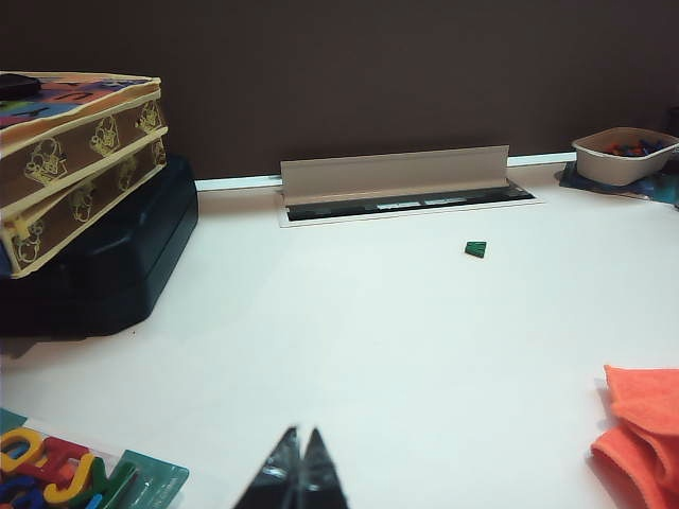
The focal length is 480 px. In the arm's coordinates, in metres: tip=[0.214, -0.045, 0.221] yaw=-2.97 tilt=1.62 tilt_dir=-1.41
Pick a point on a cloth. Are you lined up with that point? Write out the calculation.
Cloth: pixel (642, 439)
Going straight down, the gripper lands: below the image
Gap right in the image ≈ 0.200 m
Gap up in the image ≈ 0.173 m
Image right, in the arm's axes = (cos(yaw), sin(yaw)) = (cos(-2.97), sin(-2.97)) = (-0.985, -0.171)
Image up, in the arm's axes = (-sin(yaw), cos(yaw)) = (0.171, -0.985)
Move = gap right × image right + gap up × image up = 0.200 × (-0.985, -0.171) + 0.173 × (0.171, -0.985) = (-0.167, -0.205) m
Target = tip + move = (0.214, -0.045) + (-0.167, -0.205) = (0.047, -0.250) m
Length of the move = √((-0.167)² + (-0.205)²) = 0.264 m
Lined up (within 0.02 m)? 0.264 ≥ 0.02, so no
